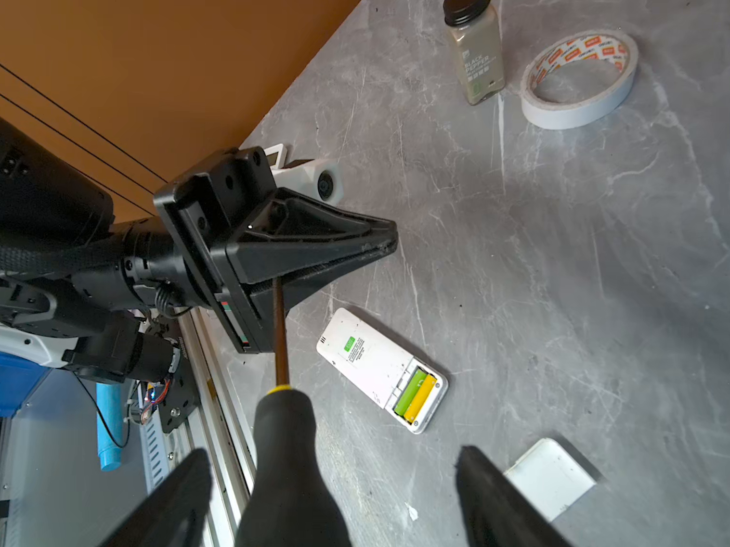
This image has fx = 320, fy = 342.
Operator: Suppose a gust pushed the remote rightward in the camera's view. Would that bring it nearer to the tape side to side? Answer in JSON.
Robot: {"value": "yes"}
Operator: If a level laser beam moves upward across the image from its bottom, which of the jar or the remote does it cross first? Answer in JSON.
Robot: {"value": "the remote"}
Operator: If someone viewed this photo upside down, would the tape look higher than the remote to them? Answer in JSON.
Robot: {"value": "no"}
Operator: Which direction, right or left, is a sideways-moving arm going if it passes over the remote before the jar? Answer in JSON.
Robot: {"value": "right"}
Operator: Rotate this image 180 degrees: would the tape then appear higher than the batteries? Answer in JSON.
Robot: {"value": "no"}
Operator: To tow the tape over to the batteries, which way should the robot drag it, right or left? Answer in JSON.
Robot: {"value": "left"}
